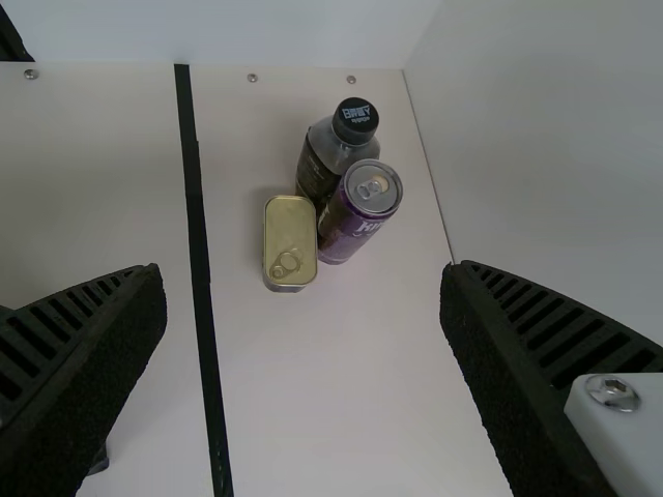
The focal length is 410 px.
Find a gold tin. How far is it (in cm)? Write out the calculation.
Location: (291, 233)
Endpoints: (290, 196), (290, 292)
Span in the image = 292 - 196 = 96 px
Real span: about 10.4 cm
Depth = focal length * real span / span in the image = 410 * 10.4 / 96 = 44.4 cm
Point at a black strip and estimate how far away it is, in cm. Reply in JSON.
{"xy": [218, 437], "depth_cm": 39.9}
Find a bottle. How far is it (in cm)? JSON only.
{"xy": [339, 140], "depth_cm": 37.3}
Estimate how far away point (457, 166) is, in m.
0.507
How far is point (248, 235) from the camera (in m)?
0.473
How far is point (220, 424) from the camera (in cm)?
40.4
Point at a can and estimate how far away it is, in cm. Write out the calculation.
Location: (367, 197)
Endpoints: (331, 199), (379, 227)
Span in the image = sqrt((379 - 331)^2 + (227 - 199)^2) = 56 px
Real span: about 5.1 cm
Depth = focal length * real span / span in the image = 410 * 5.1 / 56 = 37.3 cm
